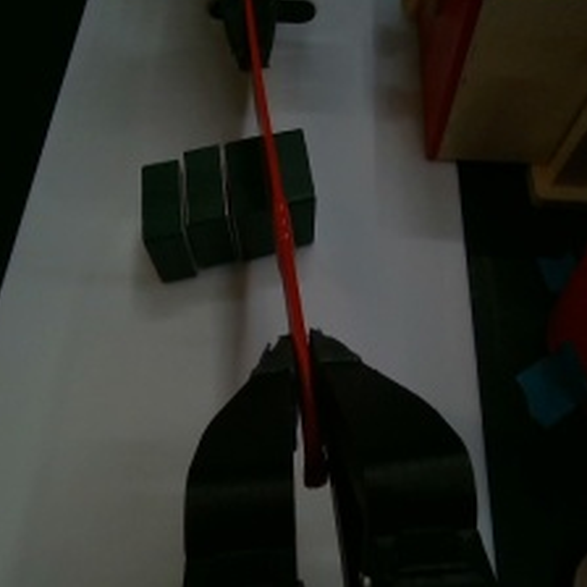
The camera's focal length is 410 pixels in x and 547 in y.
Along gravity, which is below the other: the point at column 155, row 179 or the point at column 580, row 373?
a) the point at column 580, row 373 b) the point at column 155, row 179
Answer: a
